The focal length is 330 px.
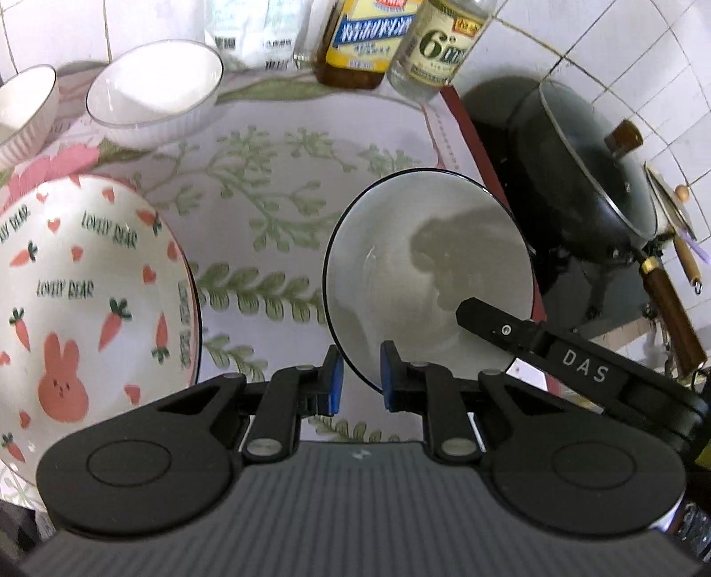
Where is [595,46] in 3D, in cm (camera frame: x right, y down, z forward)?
(37.8, -36.8, 32.5)

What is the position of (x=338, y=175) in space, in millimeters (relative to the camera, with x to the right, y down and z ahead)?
(-19, -91, 292)

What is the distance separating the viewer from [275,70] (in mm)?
305

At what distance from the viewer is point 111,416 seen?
0.135 metres

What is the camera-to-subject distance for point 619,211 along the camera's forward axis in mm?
276

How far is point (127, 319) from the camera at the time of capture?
0.529 ft

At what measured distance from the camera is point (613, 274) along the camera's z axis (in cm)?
48.2

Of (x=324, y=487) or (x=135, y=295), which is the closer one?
(x=324, y=487)

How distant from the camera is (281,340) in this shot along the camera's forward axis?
229mm

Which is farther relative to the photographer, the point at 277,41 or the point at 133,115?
the point at 277,41

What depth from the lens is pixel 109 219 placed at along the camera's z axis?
167 millimetres

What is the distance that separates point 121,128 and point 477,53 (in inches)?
17.15

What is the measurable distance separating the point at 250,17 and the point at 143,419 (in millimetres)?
337

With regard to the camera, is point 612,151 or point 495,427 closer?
point 495,427

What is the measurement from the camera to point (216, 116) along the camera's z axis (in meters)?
0.269

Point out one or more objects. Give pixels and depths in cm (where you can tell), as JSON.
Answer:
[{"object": "pink rabbit", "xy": [64, 390]}, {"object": "floral-cloth desk", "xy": [276, 147], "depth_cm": 27.9}]

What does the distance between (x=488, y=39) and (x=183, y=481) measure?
50.7 cm

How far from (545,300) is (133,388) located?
1.501 feet
